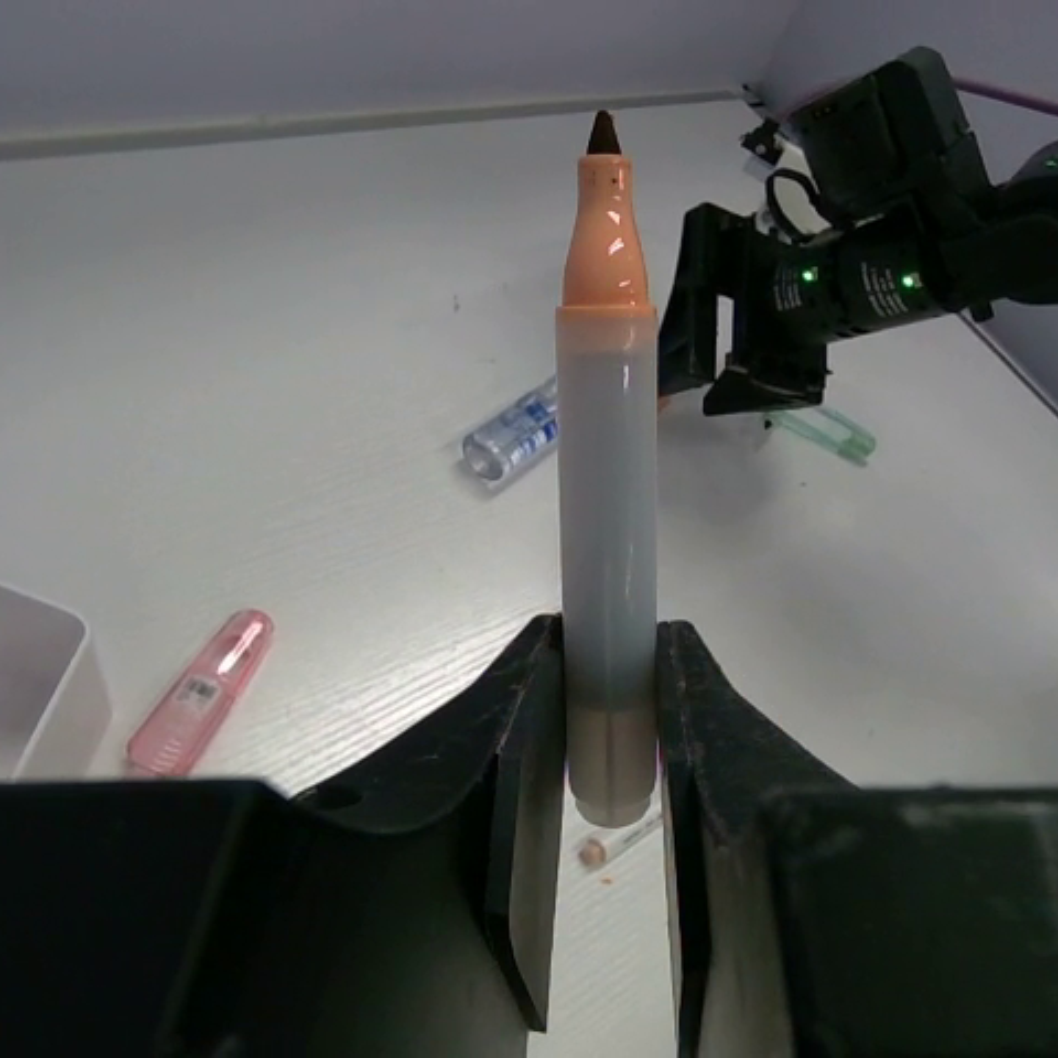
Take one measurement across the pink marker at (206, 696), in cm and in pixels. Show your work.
Real span ≈ 2.5 cm
Endpoints: (180, 677), (226, 711)
Span in the image = √((226 - 180)² + (711 - 677)²) = 57 px
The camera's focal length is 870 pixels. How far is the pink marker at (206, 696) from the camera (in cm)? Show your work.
Distance from the camera = focal length · real span / span in the image = 870 · 2.5 / 57 = 38.2 cm
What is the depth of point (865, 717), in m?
0.509
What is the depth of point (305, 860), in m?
0.036
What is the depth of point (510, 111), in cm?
74.8
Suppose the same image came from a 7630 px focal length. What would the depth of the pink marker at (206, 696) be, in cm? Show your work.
Distance from the camera = focal length · real span / span in the image = 7630 · 2.5 / 57 = 334.6 cm
